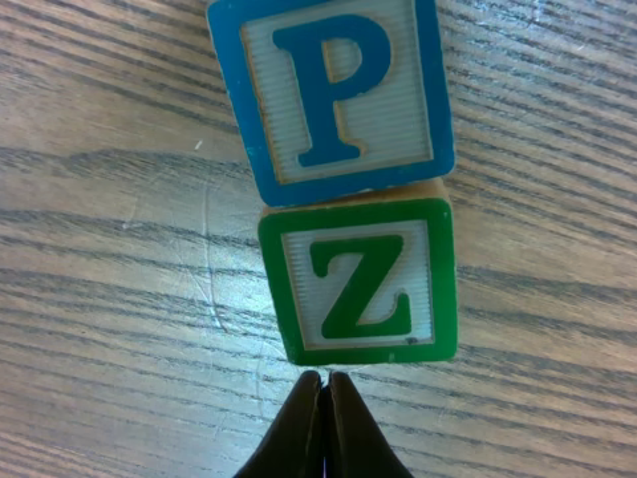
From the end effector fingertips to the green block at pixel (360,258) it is 3.9 centimetres.
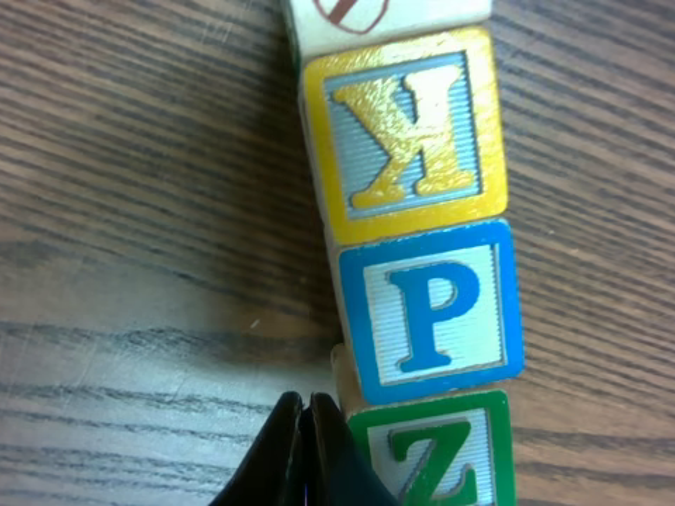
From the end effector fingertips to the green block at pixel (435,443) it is 2.7 centimetres.
